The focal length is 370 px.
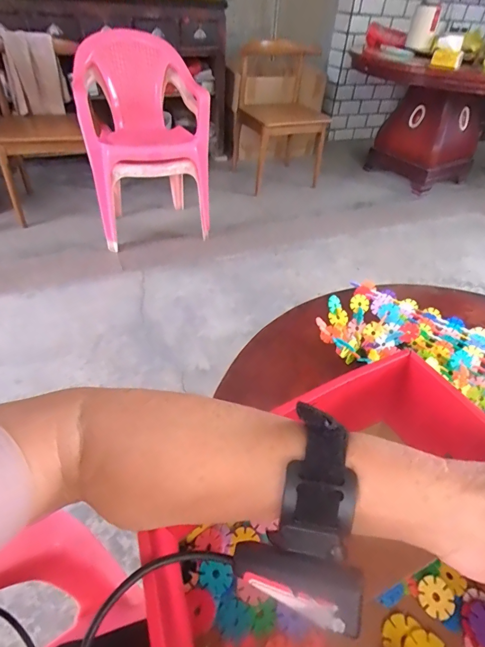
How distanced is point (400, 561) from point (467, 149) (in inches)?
95.95

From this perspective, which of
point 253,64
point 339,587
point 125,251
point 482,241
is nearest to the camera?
point 339,587

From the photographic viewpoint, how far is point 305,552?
0.655 ft

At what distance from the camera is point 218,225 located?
182.8 centimetres

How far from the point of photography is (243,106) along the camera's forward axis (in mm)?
1988

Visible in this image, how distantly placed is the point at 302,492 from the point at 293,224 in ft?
5.987

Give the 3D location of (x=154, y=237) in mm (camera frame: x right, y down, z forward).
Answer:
(-415, -404, 1730)

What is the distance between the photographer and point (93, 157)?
1381mm

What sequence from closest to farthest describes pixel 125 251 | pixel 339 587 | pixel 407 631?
pixel 339 587, pixel 407 631, pixel 125 251

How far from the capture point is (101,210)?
60.34 inches

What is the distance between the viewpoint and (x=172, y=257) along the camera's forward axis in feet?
5.289

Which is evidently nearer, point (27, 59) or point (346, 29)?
point (27, 59)

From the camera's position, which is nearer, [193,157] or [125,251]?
[193,157]

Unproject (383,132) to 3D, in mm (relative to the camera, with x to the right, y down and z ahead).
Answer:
(854, -1154, 2224)

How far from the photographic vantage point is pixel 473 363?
0.570 metres

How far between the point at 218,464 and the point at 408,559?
0.795 ft

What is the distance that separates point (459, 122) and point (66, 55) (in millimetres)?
1999

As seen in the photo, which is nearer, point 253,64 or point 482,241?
point 482,241

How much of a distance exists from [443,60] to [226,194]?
113.9cm

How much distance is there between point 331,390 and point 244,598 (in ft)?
0.671

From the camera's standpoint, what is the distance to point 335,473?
0.186 m

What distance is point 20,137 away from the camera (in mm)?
1462

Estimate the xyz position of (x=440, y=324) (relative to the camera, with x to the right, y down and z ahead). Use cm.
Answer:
(33.7, 0.2, 62.7)
